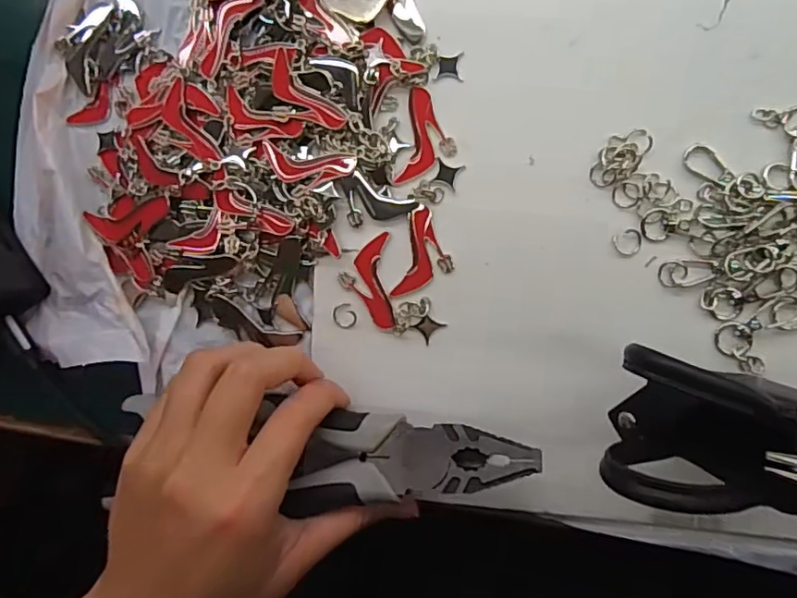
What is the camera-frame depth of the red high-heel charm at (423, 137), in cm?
27.5
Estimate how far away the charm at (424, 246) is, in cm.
27.5
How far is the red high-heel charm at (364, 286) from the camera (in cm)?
27.9
